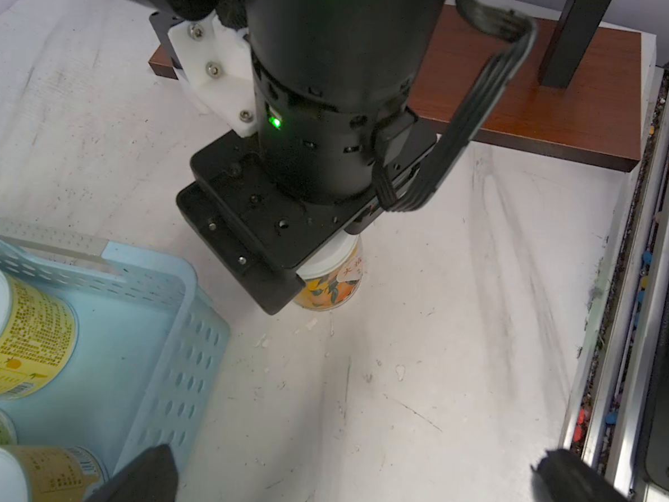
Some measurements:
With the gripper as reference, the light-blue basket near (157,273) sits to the left.
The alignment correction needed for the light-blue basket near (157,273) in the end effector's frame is 119 mm to the left and 21 mm down.
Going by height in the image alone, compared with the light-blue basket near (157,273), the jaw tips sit lower.
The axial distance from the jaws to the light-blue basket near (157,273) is 132 mm.
